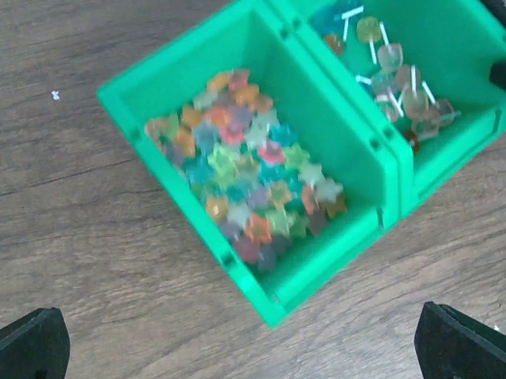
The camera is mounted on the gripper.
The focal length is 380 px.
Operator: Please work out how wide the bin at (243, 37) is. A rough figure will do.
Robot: Around 12 cm
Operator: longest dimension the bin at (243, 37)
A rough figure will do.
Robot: Around 18 cm
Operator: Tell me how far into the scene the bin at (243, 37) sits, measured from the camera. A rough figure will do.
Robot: Around 25 cm
